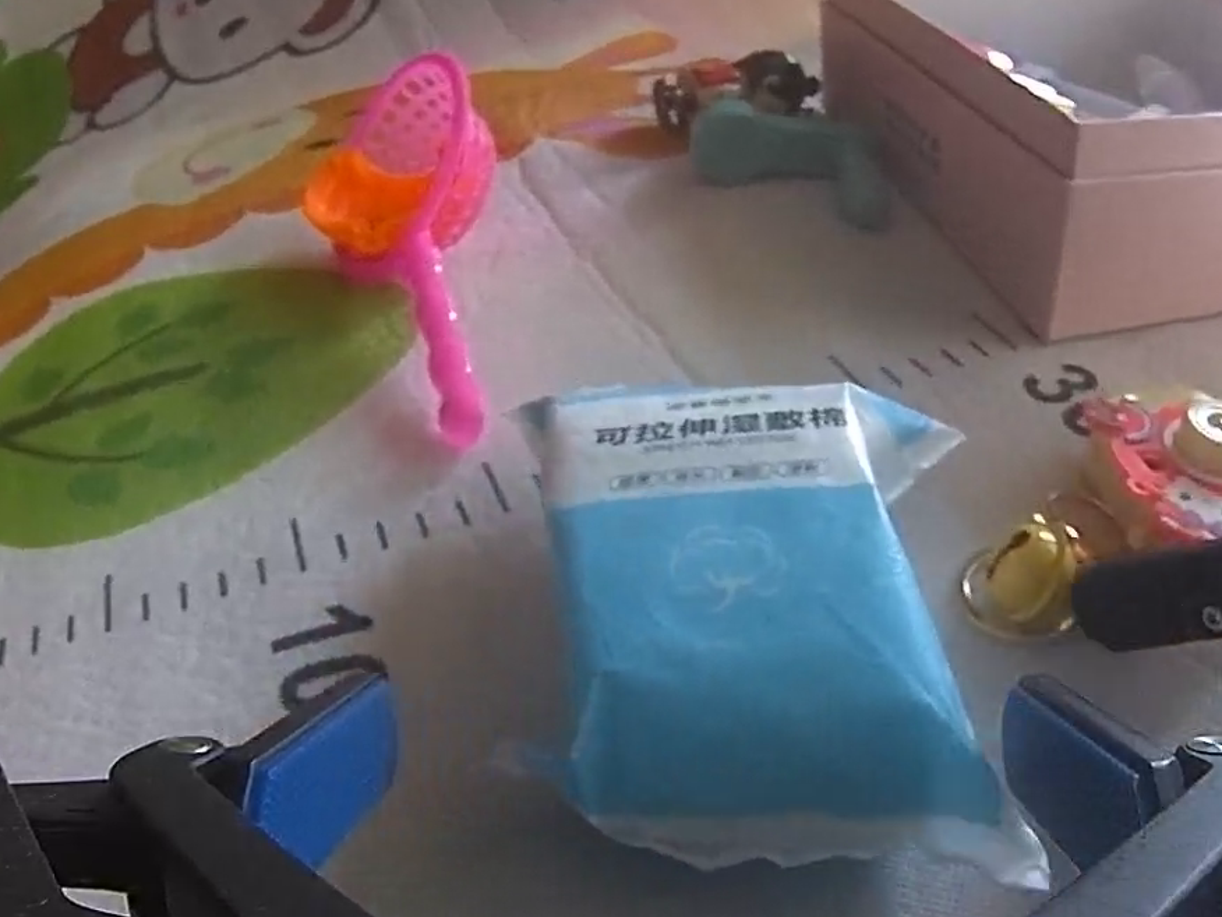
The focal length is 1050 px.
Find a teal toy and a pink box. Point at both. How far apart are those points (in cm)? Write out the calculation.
Teal toy: at (742, 144), depth ≈ 37.3 cm
Pink box: at (1091, 219), depth ≈ 26.6 cm
Gap across the image ≈ 10.2 cm
Depth gap = 37.3 - 26.6 = 10.7 cm
Distance = sqrt(gap across the image^2 + depth gap^2) = sqrt(10.2^2 + 10.7^2) = 14.8 cm
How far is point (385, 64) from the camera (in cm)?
57.1
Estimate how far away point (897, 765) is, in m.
0.147
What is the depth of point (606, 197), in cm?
37.6
